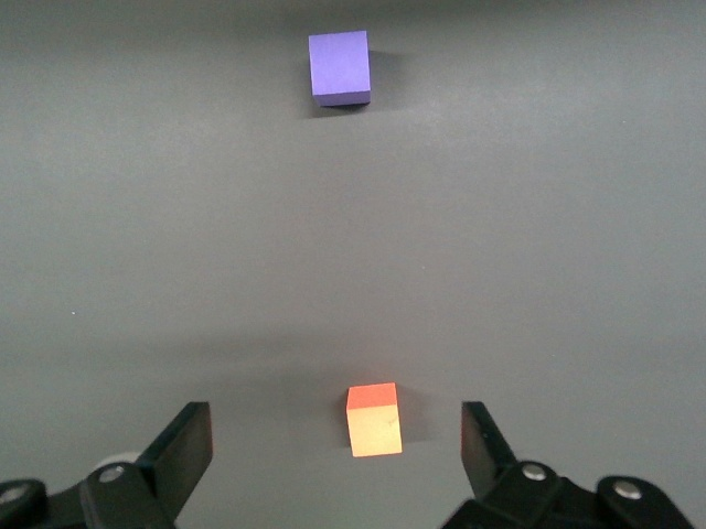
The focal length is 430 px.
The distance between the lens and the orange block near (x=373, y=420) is 0.51 metres.
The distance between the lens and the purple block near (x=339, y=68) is 0.44 metres.
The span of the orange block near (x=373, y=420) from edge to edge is 0.06 metres.
